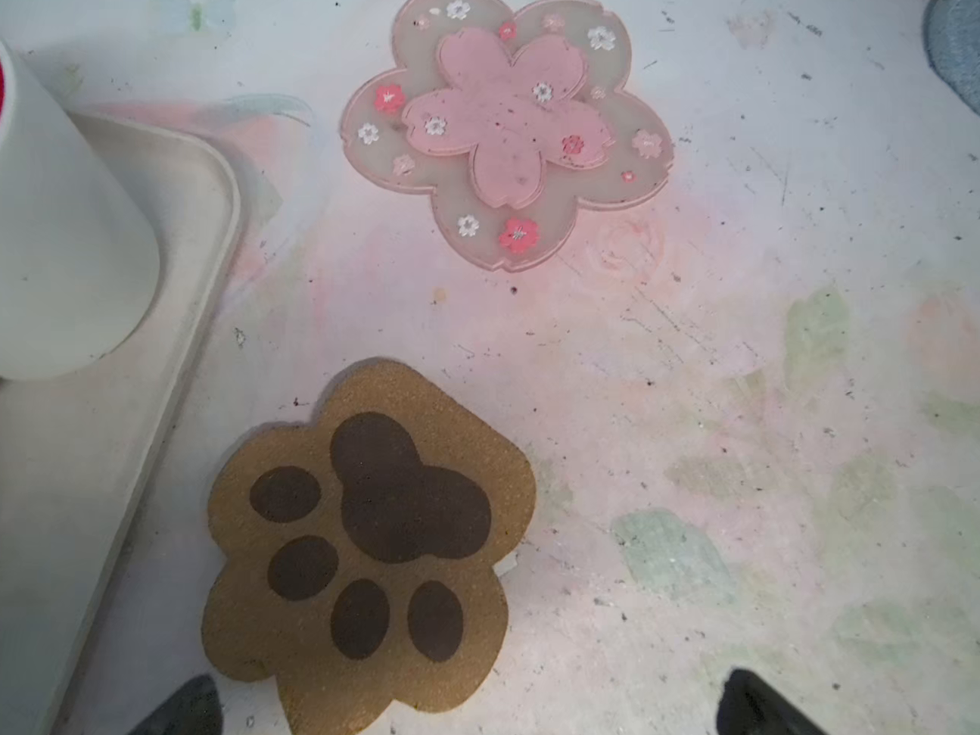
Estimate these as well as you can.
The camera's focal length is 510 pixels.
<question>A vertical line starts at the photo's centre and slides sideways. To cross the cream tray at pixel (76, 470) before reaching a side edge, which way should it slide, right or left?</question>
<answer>left</answer>
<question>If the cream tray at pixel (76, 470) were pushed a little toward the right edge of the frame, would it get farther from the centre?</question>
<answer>no</answer>
